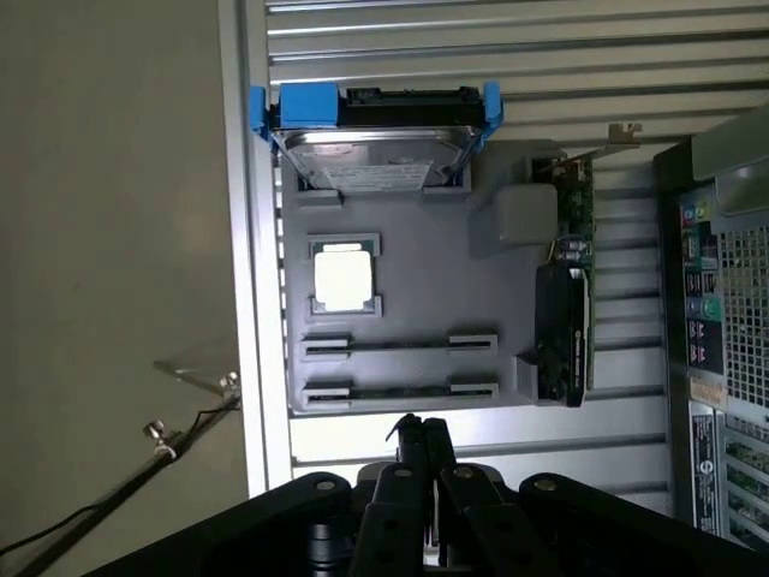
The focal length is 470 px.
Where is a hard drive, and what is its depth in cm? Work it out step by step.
Position in the image: (353, 141)
Endpoints: (270, 138), (487, 138)
Size in the image = 487 - 270 = 217 px
Physical size ~ 10.7 cm
Distance = focal length * physical size / size in the image = 470 * 10.7 / 217 = 23.2 cm
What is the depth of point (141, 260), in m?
1.22
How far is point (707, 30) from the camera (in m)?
0.36
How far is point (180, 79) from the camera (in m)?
1.22
